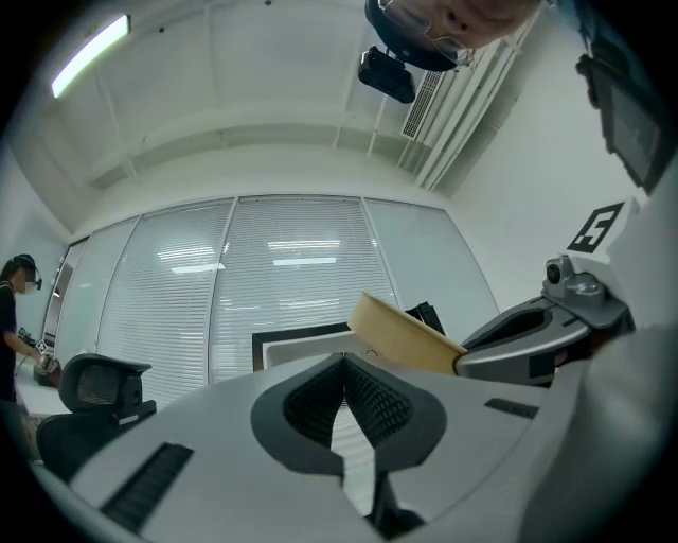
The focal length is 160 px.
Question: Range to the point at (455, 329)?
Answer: 37.3 in

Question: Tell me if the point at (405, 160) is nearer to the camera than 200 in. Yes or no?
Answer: yes

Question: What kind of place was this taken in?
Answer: It looks like an indoor office or lab room with white walls and glass panels with blinds.

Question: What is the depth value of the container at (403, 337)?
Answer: 5.4 in

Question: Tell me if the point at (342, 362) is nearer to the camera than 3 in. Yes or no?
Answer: no

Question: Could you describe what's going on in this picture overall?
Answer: A wide fisheye view looks past dark, textured gripper jaws, with a second gripper on the right holding a tan object. A person wearing glasses and dark headgear leans in at the top, and another person stands at the far left near an office chair. Behind them are glass panels with blinds.

